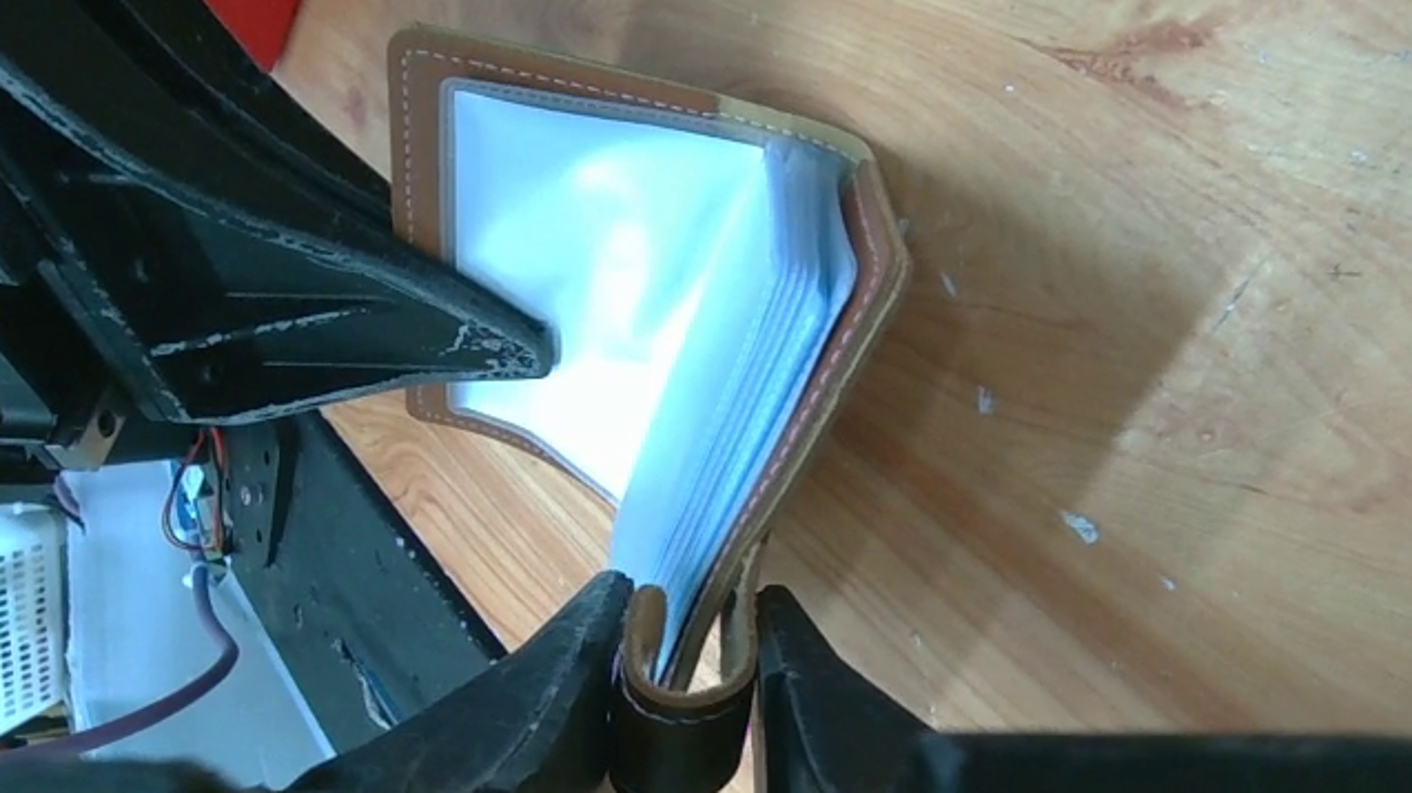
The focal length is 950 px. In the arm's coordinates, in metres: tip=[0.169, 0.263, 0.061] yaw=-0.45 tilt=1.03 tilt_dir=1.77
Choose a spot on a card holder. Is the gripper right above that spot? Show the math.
Card holder: pixel (681, 723)
Where the gripper would land: (875, 550)
Gap right in the image ≈ 0.029 m (as if seen from straight overhead; perspective puts the point's pixel left of the landing spot)
Gap up in the image ≈ -0.005 m
Image right, in the arm's axes = (cos(yaw), sin(yaw)) = (cos(-0.45), sin(-0.45)) = (0.900, -0.435)
Image up, in the arm's axes = (-sin(yaw), cos(yaw)) = (0.435, 0.900)
Move = gap right × image right + gap up × image up = 0.029 × (0.900, -0.435) + (-0.005) × (0.435, 0.900) = (0.024, -0.017) m
Goal = tip + move = (0.169, 0.263) + (0.024, -0.017) = (0.193, 0.246) m
Length of the move = √(0.024² + (-0.017)²) = 0.029 m
Lined up (within 0.02 m)? 0.029 ≥ 0.02, so no
